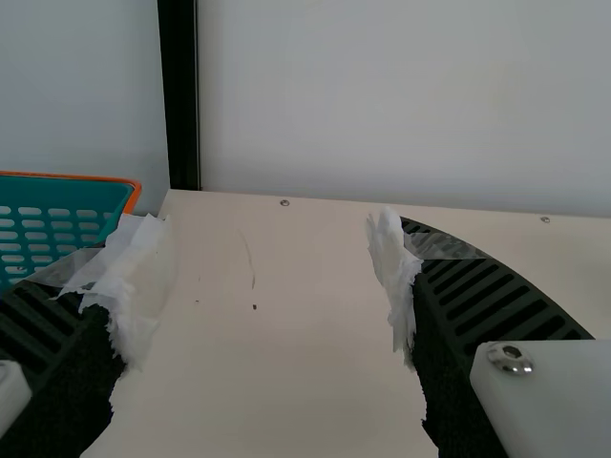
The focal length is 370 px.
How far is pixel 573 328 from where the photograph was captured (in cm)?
7.7

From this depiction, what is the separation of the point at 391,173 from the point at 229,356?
1.315ft

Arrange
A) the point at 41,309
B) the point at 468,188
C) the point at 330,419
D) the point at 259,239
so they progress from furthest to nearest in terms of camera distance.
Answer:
the point at 468,188 > the point at 259,239 > the point at 330,419 > the point at 41,309

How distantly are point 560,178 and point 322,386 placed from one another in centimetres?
56.6

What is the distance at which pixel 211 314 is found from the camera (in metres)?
0.362

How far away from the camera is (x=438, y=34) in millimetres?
500

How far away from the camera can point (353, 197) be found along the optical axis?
2.043 ft

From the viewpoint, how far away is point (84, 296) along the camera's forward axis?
0.285ft

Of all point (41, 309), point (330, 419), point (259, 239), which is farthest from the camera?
point (259, 239)

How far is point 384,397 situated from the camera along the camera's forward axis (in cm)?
31.9

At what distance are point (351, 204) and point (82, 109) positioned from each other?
400mm

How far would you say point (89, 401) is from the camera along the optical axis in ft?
0.263

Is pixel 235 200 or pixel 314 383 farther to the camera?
pixel 235 200

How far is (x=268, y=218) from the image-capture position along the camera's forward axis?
49.7 cm

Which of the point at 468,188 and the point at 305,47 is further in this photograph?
the point at 468,188

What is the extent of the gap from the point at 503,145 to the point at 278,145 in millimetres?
359

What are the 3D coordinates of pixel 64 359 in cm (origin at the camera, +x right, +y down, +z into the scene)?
(-4.8, 2.7, 7.3)

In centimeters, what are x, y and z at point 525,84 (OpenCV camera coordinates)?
(32.3, -20.4, 54.2)

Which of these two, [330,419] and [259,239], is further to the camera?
[259,239]

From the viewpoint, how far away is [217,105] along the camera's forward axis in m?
0.530

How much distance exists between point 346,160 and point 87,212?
0.368 metres

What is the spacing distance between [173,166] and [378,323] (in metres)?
0.352

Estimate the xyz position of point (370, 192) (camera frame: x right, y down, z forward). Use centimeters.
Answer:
(10.9, -5.1, 62.1)
